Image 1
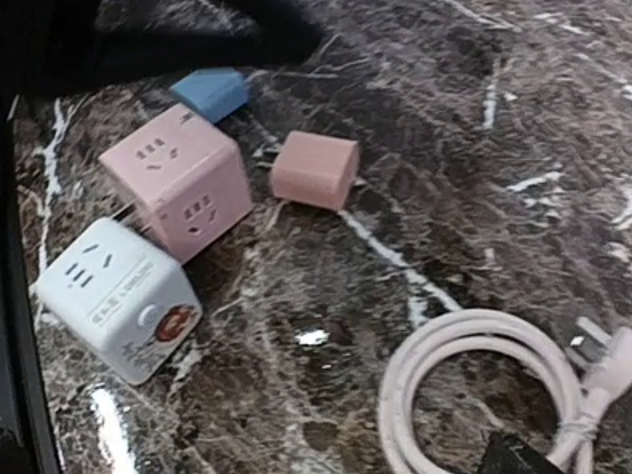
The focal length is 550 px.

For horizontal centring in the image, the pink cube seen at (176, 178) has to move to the right.
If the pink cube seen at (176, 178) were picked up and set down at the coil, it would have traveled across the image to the right.
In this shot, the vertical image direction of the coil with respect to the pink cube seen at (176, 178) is down.
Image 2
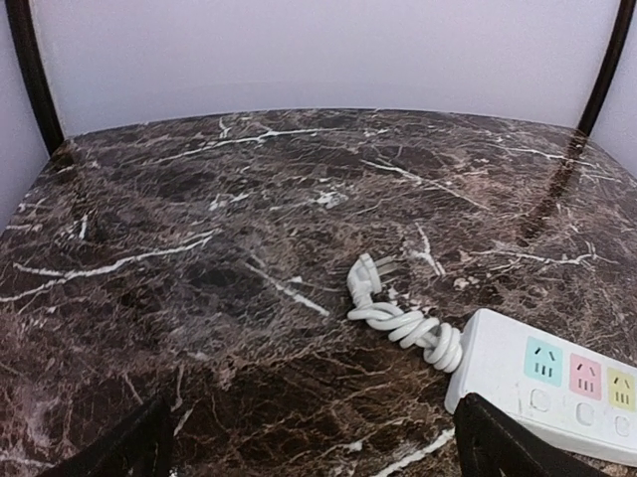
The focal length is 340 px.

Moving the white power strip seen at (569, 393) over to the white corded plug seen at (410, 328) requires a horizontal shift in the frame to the left.
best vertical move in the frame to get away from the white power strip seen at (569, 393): up
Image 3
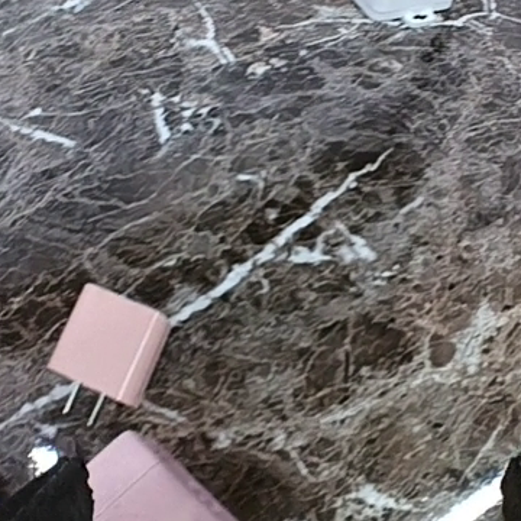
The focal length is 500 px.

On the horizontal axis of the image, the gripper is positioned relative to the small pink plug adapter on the right.
